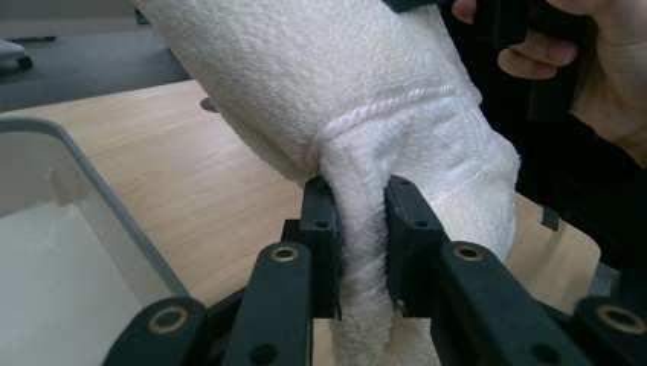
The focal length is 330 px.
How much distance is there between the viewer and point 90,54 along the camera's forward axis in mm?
1686

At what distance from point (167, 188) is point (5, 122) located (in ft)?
0.452

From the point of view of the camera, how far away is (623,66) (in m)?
0.178

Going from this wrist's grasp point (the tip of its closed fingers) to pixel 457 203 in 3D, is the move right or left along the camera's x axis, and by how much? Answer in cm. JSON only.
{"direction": "right", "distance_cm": 3.9}

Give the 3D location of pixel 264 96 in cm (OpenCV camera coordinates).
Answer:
(-2.0, -2.9, 11.0)

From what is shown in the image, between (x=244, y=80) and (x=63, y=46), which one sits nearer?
(x=244, y=80)

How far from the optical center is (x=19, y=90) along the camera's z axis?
1.348 meters

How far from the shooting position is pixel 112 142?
393mm

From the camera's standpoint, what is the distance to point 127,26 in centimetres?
127.1

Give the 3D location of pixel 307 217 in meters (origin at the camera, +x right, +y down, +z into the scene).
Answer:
(-0.004, 0.008, 0.081)

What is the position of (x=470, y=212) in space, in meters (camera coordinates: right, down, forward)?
(0.054, 0.011, 0.122)

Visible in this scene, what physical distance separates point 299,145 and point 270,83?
27 millimetres

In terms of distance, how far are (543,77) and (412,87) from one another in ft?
0.481

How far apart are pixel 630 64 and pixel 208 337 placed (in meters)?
0.237

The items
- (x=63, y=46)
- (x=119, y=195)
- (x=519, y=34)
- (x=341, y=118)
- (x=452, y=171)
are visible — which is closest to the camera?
(x=341, y=118)

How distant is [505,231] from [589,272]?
350 millimetres

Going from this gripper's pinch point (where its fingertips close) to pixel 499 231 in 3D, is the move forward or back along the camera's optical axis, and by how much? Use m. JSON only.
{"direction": "forward", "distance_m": 0.021}

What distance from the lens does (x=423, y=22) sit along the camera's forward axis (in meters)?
0.154

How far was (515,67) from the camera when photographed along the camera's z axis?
0.213 meters

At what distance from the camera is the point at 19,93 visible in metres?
1.332

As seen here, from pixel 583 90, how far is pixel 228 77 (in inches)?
8.99

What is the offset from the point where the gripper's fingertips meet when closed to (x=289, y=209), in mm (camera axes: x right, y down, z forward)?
(-48, 22, 255)

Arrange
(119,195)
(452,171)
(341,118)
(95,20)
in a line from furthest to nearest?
(95,20)
(119,195)
(452,171)
(341,118)

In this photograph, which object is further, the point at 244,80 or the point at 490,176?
the point at 490,176

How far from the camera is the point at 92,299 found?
0.825ft

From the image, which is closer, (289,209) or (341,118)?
(341,118)

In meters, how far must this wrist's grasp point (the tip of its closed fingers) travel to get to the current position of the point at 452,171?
0.043
